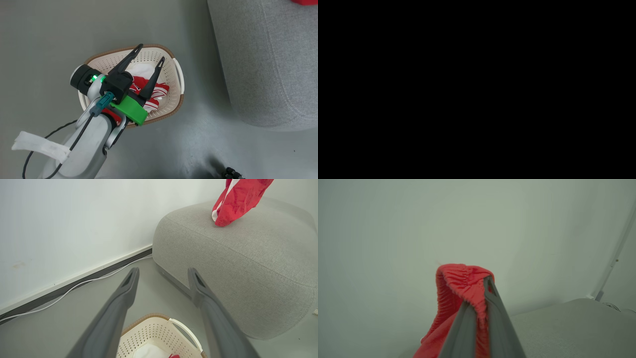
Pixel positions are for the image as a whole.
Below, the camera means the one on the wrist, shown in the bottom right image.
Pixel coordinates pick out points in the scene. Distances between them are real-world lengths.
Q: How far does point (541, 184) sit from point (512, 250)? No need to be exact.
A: 21cm or so.
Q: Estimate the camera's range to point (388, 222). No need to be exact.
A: About 28cm from the camera.
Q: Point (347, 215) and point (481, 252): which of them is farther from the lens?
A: Point (481, 252).
